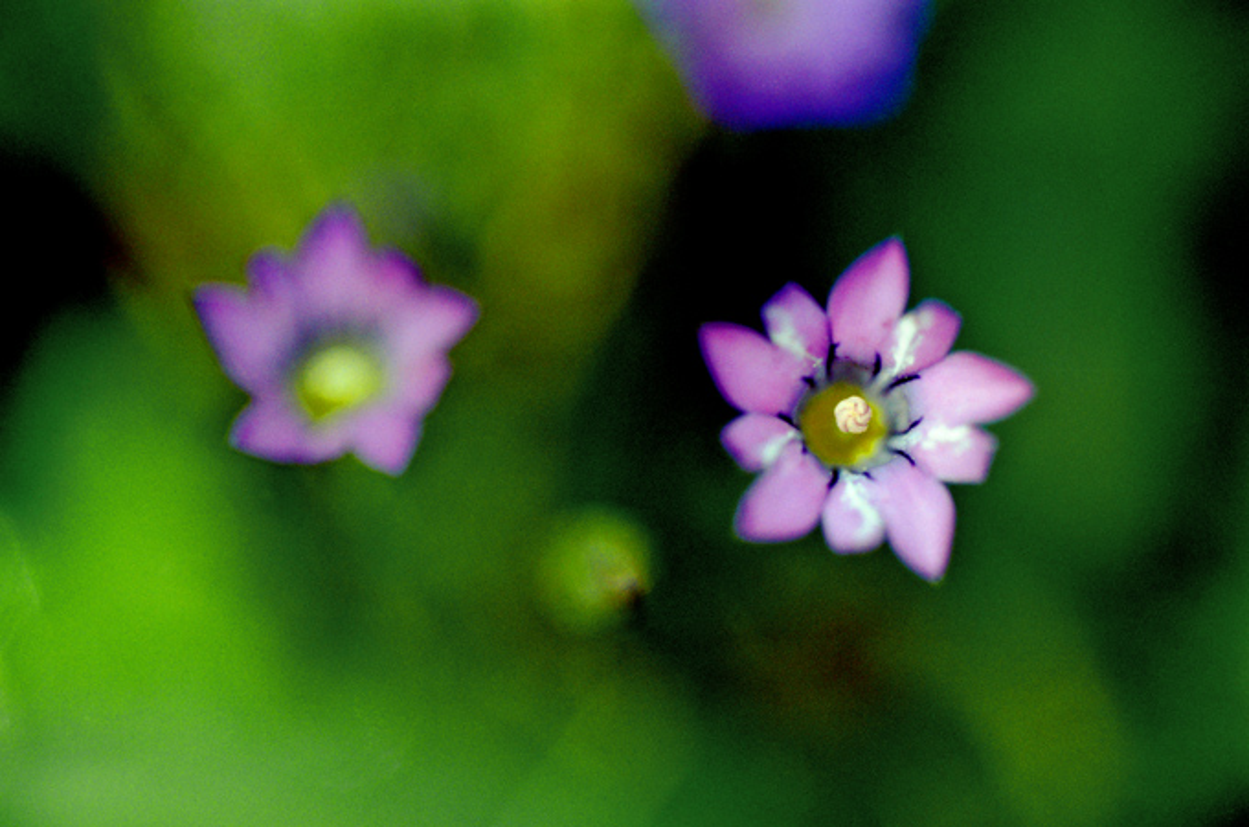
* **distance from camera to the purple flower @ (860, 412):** 5.2 cm.
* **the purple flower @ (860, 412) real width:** 1.4 cm.
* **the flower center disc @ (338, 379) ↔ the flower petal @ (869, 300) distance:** 3.1 cm.
